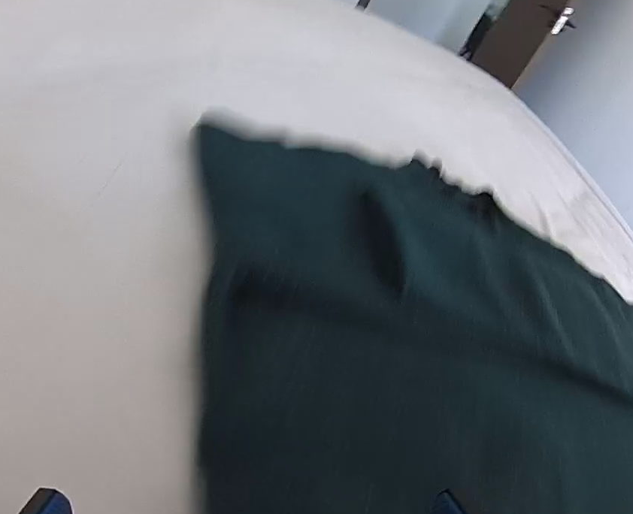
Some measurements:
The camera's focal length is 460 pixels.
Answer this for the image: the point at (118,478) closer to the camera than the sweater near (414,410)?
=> yes
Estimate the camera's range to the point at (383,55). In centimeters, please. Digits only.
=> 81.4
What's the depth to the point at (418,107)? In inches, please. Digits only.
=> 24.7
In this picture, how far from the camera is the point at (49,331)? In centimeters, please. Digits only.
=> 16.4
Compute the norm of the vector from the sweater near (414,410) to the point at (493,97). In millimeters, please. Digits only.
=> 1043
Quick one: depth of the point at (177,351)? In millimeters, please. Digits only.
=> 184
